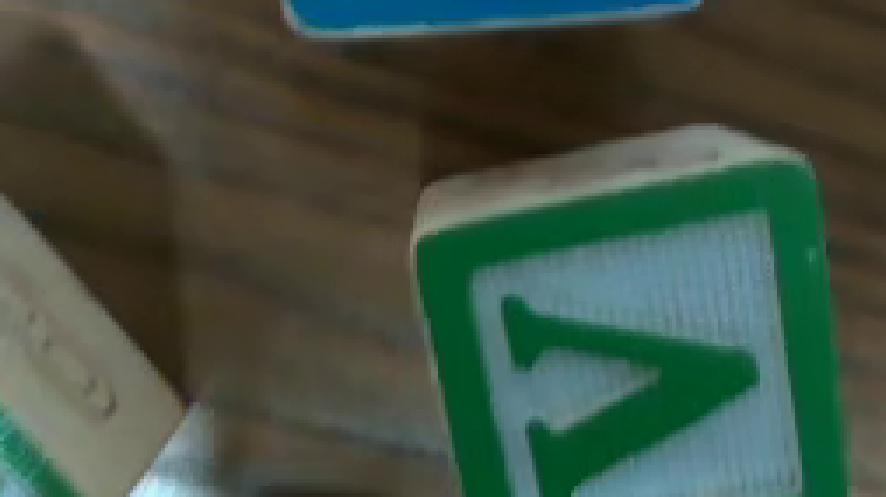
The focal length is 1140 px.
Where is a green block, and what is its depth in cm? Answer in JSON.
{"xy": [621, 260], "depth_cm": 8.4}
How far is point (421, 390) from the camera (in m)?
0.12
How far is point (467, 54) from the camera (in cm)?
10.8
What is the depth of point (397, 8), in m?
0.08
